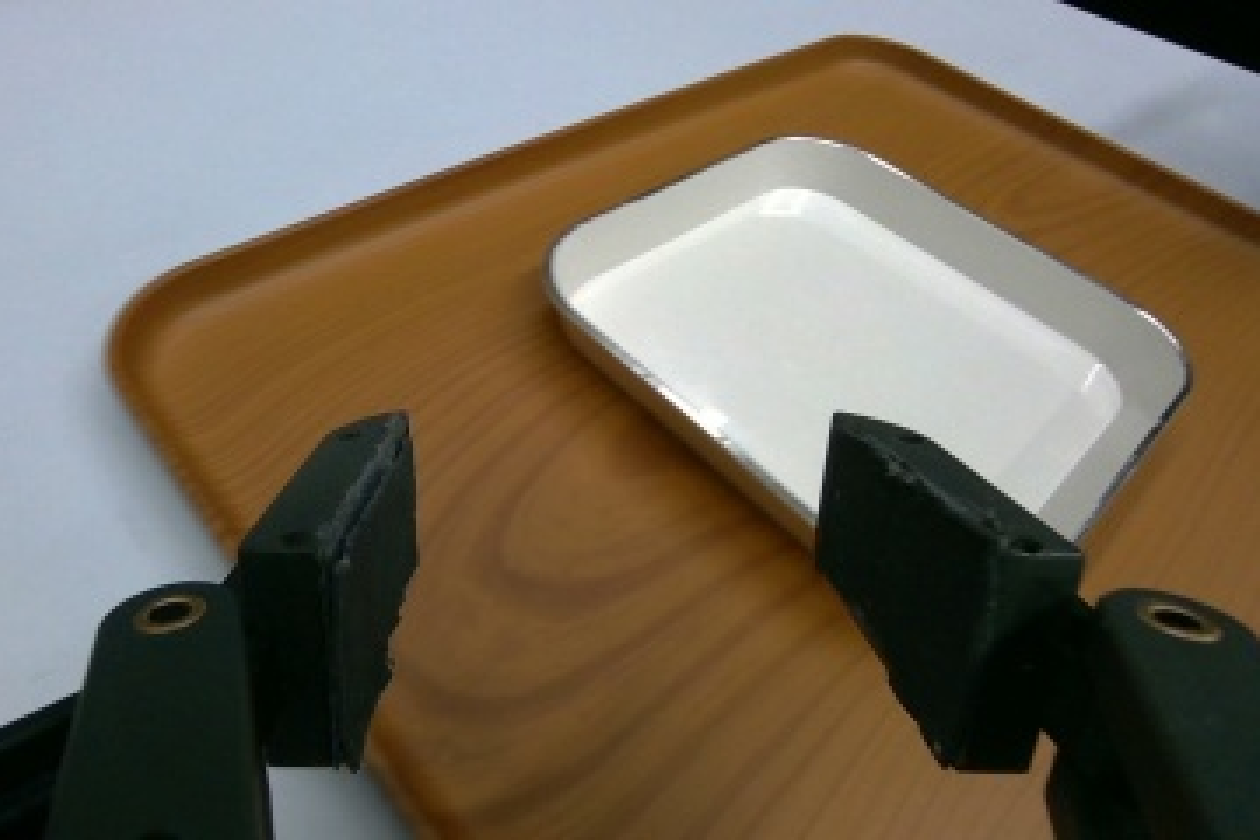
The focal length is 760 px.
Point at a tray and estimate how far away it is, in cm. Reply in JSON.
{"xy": [785, 292], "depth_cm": 25.6}
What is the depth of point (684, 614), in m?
0.177
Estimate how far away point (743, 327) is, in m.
0.243
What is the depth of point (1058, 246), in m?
0.290
